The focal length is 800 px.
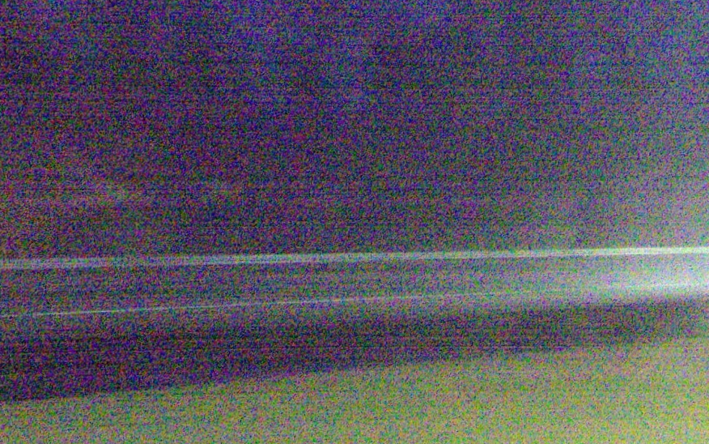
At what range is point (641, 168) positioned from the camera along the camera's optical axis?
47.7 m

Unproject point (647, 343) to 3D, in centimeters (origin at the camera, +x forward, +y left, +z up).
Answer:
(320, -122, -50)

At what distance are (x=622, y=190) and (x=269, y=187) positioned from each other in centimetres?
2072

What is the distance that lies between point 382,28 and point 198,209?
24469mm

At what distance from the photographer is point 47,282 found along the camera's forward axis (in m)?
27.7

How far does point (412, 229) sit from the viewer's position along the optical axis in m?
37.0

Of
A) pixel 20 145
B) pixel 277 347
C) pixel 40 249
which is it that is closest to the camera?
pixel 277 347

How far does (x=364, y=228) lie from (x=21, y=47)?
22.4m

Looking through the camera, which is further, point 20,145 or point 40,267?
point 20,145

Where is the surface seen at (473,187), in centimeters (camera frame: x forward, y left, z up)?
(4110, -614, 172)

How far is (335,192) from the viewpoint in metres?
37.8

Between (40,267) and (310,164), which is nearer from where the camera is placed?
(40,267)

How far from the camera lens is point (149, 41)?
112 ft

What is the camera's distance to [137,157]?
120ft

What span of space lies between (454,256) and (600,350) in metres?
31.0

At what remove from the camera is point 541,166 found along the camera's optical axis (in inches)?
1724

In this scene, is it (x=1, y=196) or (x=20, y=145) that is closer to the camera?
(x=1, y=196)

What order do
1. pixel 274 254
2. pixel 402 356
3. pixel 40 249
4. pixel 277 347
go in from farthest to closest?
pixel 274 254
pixel 40 249
pixel 277 347
pixel 402 356

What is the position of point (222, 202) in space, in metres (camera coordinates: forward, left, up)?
(35.54, 5.37, 0.82)

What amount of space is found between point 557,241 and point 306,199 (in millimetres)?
12767

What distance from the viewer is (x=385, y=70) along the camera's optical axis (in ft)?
170

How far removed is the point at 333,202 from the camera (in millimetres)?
36877

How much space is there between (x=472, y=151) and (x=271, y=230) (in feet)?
49.1
